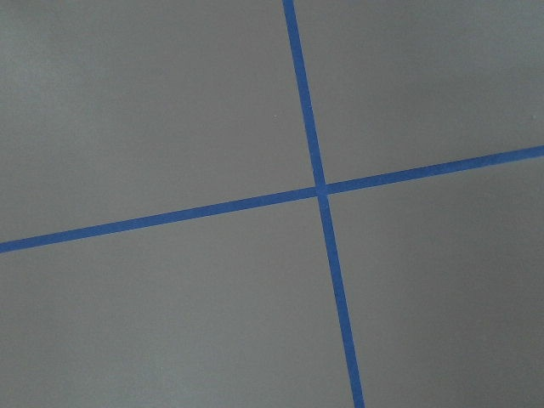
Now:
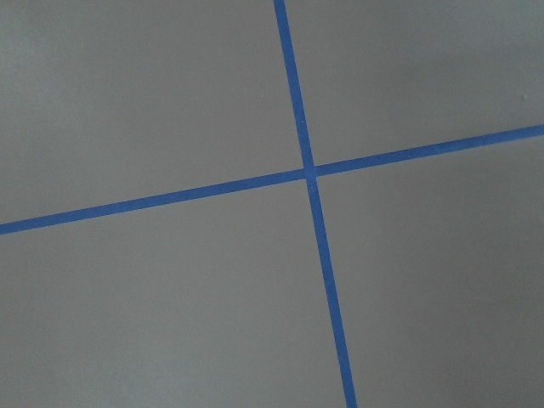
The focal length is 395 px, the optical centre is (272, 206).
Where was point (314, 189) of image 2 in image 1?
[325, 206]
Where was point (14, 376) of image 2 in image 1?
[32, 387]
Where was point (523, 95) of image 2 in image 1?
[531, 115]
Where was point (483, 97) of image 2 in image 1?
[491, 117]
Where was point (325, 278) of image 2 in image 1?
[335, 294]
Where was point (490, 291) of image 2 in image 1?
[498, 307]
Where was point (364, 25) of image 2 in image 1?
[374, 47]
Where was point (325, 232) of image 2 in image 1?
[336, 249]
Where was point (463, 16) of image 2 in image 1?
[472, 38]
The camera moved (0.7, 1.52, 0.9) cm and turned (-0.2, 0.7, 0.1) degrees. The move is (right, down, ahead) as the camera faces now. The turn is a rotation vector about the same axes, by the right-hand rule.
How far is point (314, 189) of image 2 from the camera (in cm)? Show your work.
In image 1: (325, 206)
Lens distortion: small
With the camera's turn undone = (325, 206) rotated by (0.2, -0.7, -0.1) degrees = (320, 205)
Shift in y = 205 − 189 = 16 px
Pixels from centre = 205 − 206 = -1 px
Depth = (focal length × move down − pixels from centre × move ahead) ÷ shift = (395 × 1.52 − (-1) × 0.9) ÷ 16 = (600.4 − (-0.9)) ÷ 16 = 601.3 ÷ 16 = 37.6 cm
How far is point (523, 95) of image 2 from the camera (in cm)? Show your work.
In image 1: (531, 115)
Lens distortion: small
With the camera's turn undone = (531, 115) rotated by (0.2, -0.7, -0.1) degrees = (524, 114)
Shift in y = 114 − 95 = 19 px
Pixels from centre = 114 − 206 = -92 px
Depth = (focal length × move down − pixels from centre × move ahead) ÷ shift = (395 × 1.52 − (-92) × 0.9) ÷ 19 = (600.4 − (-82.8)) ÷ 19 = 683.2 ÷ 19 = 36.0 cm
